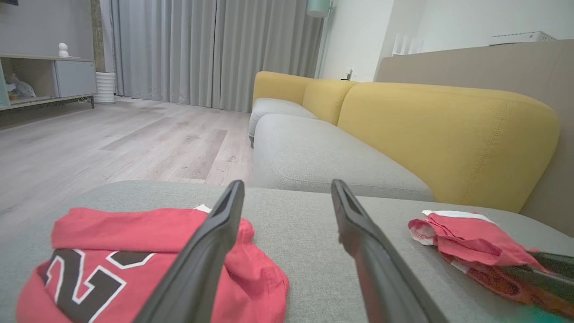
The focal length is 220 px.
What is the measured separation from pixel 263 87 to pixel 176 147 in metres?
1.656

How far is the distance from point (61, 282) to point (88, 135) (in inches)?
77.16

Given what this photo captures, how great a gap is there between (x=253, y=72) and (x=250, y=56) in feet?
0.758

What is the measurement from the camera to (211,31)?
311.0 cm

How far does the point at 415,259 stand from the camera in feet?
0.966

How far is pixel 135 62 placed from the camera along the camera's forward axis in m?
3.109

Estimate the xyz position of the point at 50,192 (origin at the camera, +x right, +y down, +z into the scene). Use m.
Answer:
(-1.043, 0.092, 0.910)

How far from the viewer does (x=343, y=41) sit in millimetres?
2496

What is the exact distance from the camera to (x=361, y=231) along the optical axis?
0.249 feet

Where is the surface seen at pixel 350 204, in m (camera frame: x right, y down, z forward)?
(0.026, 0.014, 0.090)

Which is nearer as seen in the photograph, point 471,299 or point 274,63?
point 471,299

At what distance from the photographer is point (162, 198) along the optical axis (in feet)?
1.216

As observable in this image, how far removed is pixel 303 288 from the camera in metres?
0.230

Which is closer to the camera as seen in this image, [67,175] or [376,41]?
[67,175]

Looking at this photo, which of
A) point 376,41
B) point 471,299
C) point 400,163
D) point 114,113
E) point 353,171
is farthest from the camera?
point 114,113

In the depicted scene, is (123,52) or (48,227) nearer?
(48,227)

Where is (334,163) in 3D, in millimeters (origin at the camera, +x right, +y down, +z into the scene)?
(152, -23, 705)

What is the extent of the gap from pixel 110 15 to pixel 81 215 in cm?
409.2

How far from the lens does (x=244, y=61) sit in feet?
10.932

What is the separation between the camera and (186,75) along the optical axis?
3.287 meters

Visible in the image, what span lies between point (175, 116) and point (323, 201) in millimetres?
2646

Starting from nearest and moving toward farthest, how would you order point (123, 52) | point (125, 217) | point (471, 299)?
1. point (125, 217)
2. point (471, 299)
3. point (123, 52)

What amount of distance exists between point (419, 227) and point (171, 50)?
384.1 centimetres
